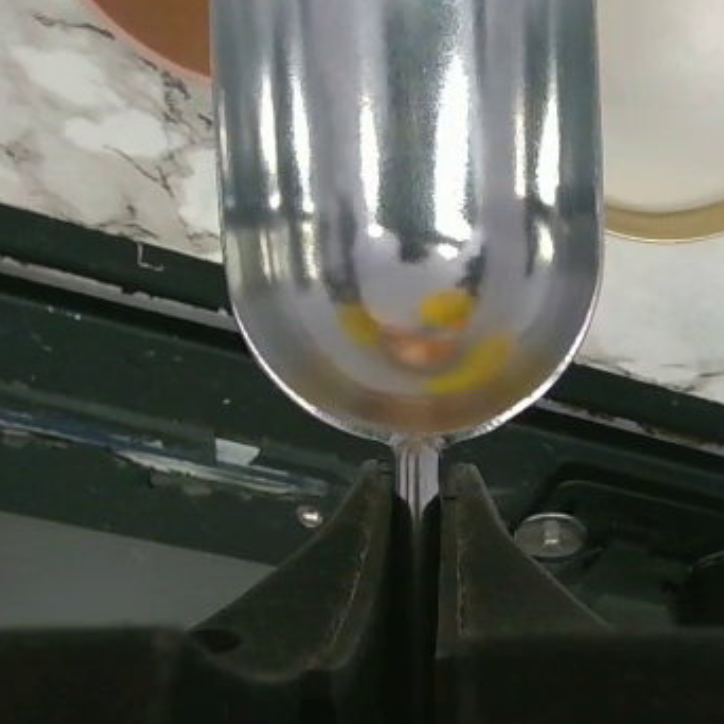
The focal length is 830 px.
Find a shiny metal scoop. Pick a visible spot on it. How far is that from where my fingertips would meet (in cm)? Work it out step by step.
Where the fingertips would meet: pixel (426, 478), depth ≈ 14.9 cm
Shiny metal scoop: pixel (405, 9), depth ≈ 11.1 cm
Forward = object depth − fingertip depth = 11.1 − 14.9 = -3.8 cm
Right of the fingertips ≈ -0.1 cm
Down from the fingertips ≈ -6.8 cm
Straight-line distance = √(forward² + right² + down²) = √((-3.8)² + (-0.1)² + (-6.8)²) = 7.8 cm
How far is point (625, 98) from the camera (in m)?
0.210
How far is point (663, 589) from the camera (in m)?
0.362
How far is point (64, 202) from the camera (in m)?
0.239
